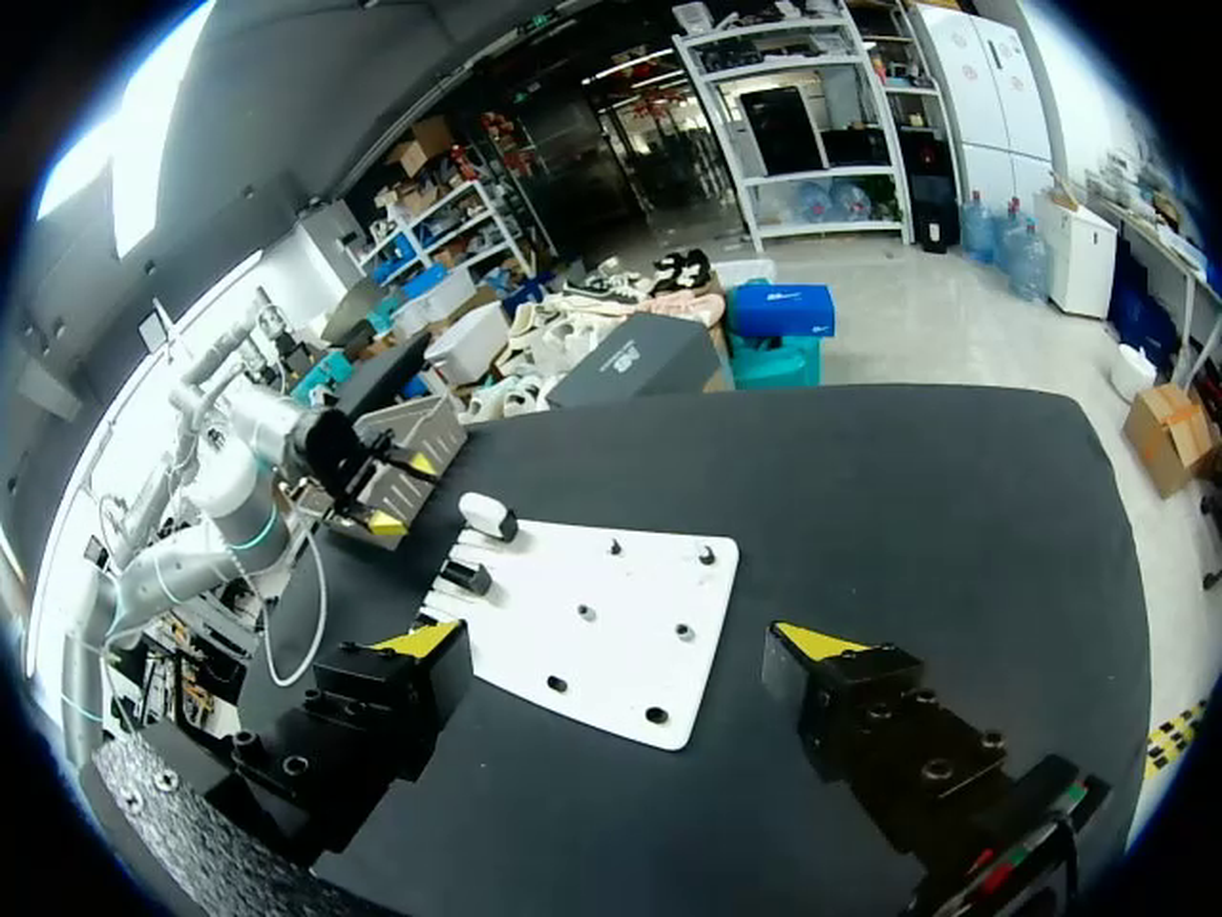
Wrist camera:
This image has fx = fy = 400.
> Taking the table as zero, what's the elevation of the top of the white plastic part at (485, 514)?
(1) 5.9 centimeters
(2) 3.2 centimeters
1
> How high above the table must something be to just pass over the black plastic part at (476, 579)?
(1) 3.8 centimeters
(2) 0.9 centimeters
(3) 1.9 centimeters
1
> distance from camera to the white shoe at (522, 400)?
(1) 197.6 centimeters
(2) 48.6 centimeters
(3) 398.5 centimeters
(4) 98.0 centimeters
4
